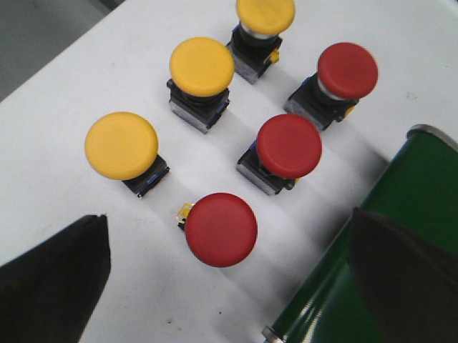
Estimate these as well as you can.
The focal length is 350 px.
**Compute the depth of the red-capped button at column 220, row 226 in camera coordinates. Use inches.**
The red-capped button at column 220, row 226 sits about 7.3 in away.

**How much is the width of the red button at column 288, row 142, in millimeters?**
Best guess: 38 mm.

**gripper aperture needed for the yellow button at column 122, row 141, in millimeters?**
I'd say 38 mm.

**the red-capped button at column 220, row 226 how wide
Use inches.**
I'd say 1.5 in.

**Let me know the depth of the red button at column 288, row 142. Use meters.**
0.202 m, roughly.

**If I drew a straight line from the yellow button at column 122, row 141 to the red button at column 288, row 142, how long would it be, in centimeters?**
approx 9.3 cm

